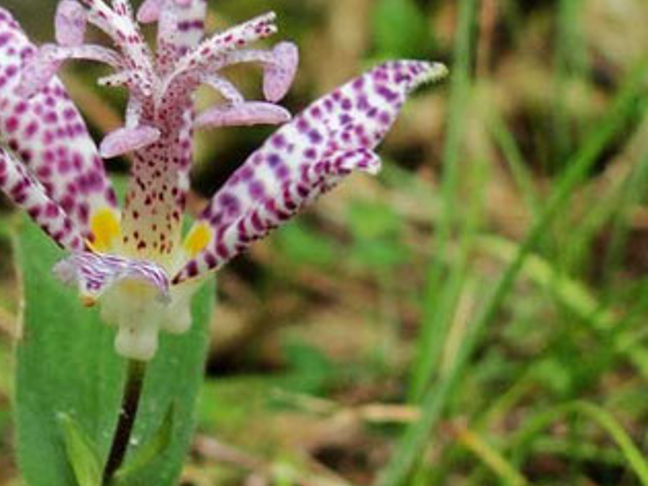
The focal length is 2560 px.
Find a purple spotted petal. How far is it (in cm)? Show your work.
Location: (305, 159)
Edges: (175, 274), (422, 60)
Size in pixels = sqrt((422 - 175)**2 + (274 - 60)**2) = 327 px
Physical size ~ 2.3 cm
Distance from the camera = focal length * physical size / size in pixels = 2560 * 2.3 / 327 = 18.0 cm
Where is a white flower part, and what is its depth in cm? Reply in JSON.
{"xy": [145, 316], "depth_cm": 18.3}
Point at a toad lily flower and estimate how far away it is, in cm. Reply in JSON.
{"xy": [153, 136], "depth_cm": 17.8}
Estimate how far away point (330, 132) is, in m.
0.181
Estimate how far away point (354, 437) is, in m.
0.283
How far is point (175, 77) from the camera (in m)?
0.181
